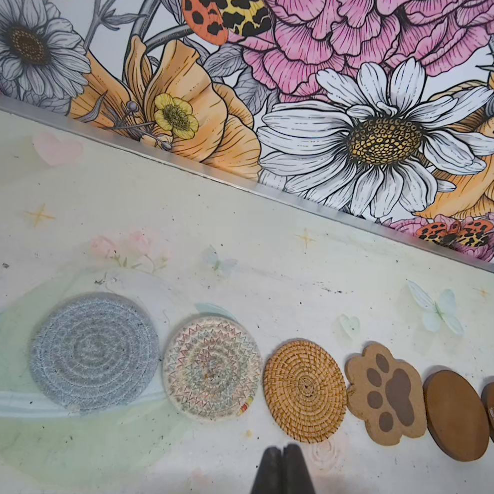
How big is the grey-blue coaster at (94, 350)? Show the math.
Actual size ~ 10.9 cm
Opposite edges: (81, 294), (105, 409)
Apparent size = sqrt((105 - 81)**2 + (409 - 294)**2) = 117 px
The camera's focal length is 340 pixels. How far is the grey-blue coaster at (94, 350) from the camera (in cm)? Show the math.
Distance from the camera = focal length * actual size / apparent size = 340 * 10.9 / 117 = 31.7 cm
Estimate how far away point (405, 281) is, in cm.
55.9
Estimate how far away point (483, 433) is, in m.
0.461
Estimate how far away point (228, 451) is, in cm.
33.0
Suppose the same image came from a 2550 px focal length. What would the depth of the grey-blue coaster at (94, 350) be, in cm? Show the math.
Distance from the camera = focal length * actual size / apparent size = 2550 * 10.9 / 117 = 237.6 cm
